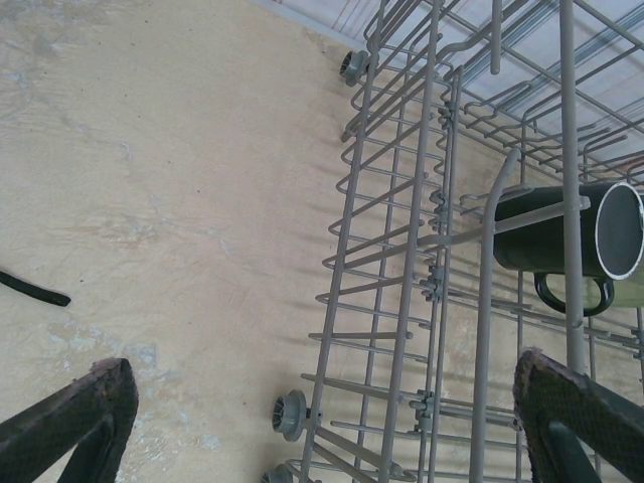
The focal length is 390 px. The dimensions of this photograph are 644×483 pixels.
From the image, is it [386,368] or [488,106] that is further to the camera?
[488,106]

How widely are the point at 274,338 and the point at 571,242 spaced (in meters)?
0.24

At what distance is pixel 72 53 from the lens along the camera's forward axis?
1.022 feet

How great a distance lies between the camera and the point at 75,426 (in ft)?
0.23

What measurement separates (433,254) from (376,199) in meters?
0.08

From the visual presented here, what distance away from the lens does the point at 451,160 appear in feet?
1.28

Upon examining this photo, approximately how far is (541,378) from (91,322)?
0.28 meters

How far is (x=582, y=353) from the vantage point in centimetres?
11.9

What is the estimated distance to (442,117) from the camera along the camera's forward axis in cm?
42.3

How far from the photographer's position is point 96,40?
1.055ft

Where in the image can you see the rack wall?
[403,252]

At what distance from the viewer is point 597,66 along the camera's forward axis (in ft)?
1.51

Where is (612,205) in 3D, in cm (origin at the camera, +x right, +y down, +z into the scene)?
(23.8, -2.7, 31.3)

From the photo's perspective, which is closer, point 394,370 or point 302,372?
point 394,370

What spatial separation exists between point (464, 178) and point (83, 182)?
38.4 centimetres

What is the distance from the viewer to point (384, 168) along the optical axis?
16.19 inches

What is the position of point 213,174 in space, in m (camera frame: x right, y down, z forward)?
(-0.089, -0.055, 0.335)

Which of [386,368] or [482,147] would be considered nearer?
[386,368]

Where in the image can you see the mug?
[558,242]
